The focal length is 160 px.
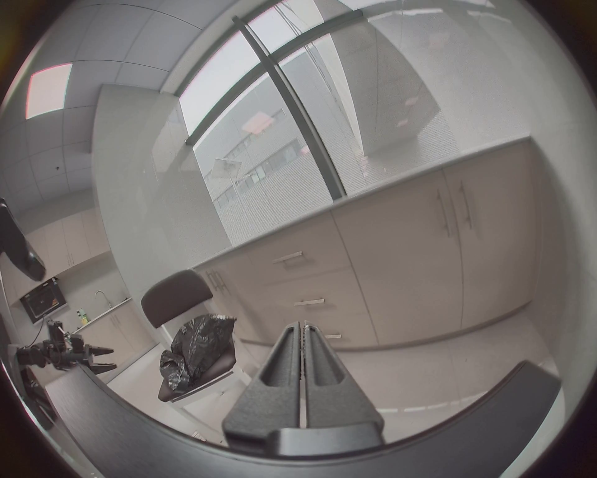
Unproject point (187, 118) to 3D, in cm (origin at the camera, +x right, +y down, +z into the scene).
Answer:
(-123.0, -133.0, 129.4)

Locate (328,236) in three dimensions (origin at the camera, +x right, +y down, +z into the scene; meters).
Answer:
(0.106, -0.009, 0.558)

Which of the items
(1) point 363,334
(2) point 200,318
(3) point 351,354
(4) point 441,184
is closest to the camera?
(4) point 441,184

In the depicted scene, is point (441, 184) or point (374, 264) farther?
point (374, 264)

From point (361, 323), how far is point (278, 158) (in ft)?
3.523

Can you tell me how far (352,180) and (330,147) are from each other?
0.238 meters

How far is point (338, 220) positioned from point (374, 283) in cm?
26.6

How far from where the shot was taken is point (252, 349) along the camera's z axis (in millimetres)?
1102

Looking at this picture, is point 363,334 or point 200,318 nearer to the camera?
point 200,318

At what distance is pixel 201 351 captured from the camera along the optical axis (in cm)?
43.8

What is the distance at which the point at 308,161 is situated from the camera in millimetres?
945

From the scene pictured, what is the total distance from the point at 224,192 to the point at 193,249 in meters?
0.590

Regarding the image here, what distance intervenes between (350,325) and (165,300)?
0.918 meters

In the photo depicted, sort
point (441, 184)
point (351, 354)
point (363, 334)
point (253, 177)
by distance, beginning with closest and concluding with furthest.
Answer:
1. point (441, 184)
2. point (363, 334)
3. point (351, 354)
4. point (253, 177)

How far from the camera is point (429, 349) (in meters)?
0.533

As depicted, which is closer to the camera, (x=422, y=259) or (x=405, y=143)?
(x=422, y=259)

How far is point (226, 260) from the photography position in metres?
0.842

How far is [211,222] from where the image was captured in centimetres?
147.1

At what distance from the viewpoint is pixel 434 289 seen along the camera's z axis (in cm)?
45.1

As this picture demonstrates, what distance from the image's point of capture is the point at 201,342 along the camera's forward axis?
1.495ft

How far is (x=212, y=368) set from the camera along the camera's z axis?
1.415 ft

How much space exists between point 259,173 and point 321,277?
0.896 m

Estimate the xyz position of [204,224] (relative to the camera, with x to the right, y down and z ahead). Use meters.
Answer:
(-0.905, -0.135, 1.415)
